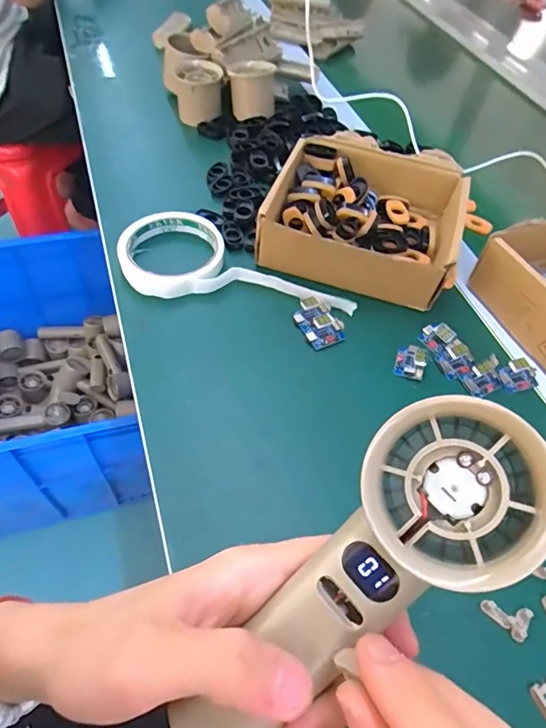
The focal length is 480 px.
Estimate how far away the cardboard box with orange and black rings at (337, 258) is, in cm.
44.4
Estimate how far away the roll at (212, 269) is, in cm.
43.1
